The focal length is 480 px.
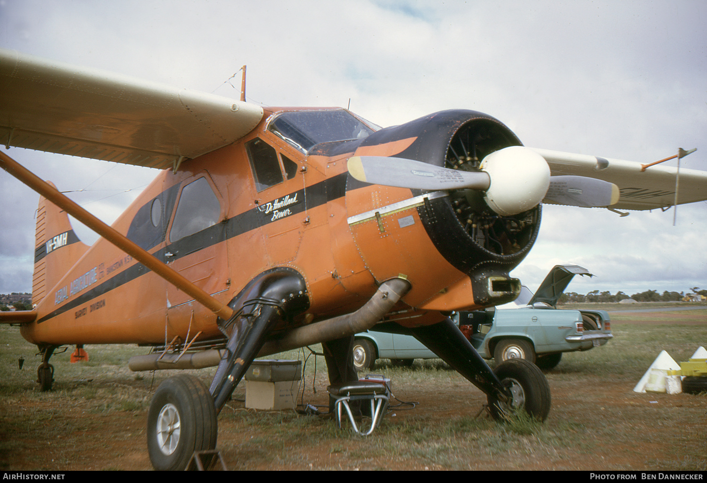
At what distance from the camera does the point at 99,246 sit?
294 inches

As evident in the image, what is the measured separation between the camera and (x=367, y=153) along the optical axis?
160 inches

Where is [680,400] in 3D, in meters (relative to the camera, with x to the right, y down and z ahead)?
(4.61, 2.24, 6.83)

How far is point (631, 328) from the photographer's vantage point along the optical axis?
22781 millimetres

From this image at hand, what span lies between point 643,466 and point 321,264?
297 cm

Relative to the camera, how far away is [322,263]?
4277 millimetres

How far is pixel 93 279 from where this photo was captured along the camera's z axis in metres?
7.36

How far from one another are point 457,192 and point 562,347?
24.6 feet

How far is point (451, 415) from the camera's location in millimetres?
6055

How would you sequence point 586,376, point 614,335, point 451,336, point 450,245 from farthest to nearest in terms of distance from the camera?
point 614,335 → point 586,376 → point 451,336 → point 450,245

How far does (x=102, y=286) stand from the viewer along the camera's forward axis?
7.12 m

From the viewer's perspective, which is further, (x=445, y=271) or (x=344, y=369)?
(x=344, y=369)

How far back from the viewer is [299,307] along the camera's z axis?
4340 mm

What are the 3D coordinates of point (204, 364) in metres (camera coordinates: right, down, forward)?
(-1.61, 1.33, 5.24)

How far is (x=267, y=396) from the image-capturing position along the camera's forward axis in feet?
21.5

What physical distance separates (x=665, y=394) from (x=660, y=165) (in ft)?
11.4

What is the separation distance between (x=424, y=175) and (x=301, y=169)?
1.50 meters

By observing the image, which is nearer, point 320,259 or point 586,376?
point 320,259

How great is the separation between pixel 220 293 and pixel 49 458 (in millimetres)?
2031

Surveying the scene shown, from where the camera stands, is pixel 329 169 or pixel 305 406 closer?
pixel 329 169

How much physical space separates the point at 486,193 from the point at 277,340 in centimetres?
249

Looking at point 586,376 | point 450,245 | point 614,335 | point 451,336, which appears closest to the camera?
point 450,245

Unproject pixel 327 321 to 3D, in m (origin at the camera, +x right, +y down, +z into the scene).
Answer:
(-0.24, 0.72, 4.38)
